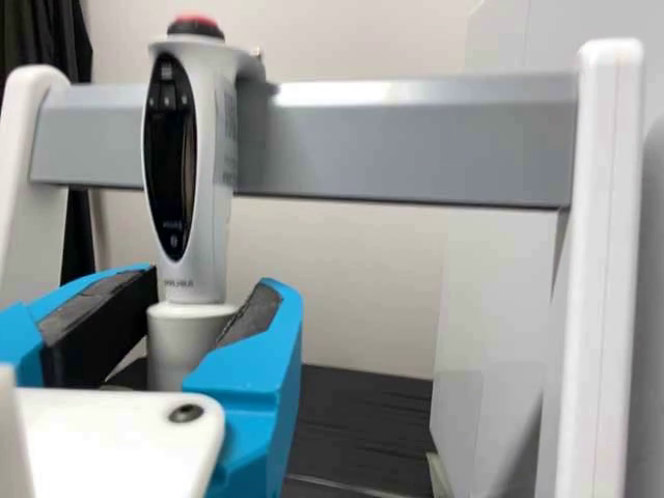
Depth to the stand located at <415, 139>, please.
Approximately 17.7cm
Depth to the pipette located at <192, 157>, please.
Approximately 14.5cm
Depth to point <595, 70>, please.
Approximately 15.6cm
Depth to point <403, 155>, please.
Approximately 17.8cm
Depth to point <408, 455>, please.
Approximately 52.7cm
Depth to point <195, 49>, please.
Approximately 14.6cm
